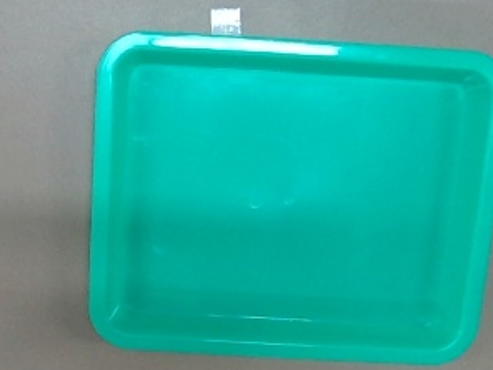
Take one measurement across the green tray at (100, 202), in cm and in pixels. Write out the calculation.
Real size ≈ 26.7 cm
Edges: (288, 357), (306, 42)
Apparent size = √((306 − 288)² + (357 − 42)²) = 316 px
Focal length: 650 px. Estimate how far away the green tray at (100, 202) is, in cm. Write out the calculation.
Depth = focal length × real size ÷ apparent size = 650 × 26.7 ÷ 316 = 54.9 cm
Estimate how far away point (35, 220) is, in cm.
57.0
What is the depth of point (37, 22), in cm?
53.3
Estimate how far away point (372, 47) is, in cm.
51.9
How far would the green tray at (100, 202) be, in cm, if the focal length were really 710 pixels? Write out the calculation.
Depth = focal length × real size ÷ apparent size = 710 × 26.7 ÷ 316 = 60.0 cm
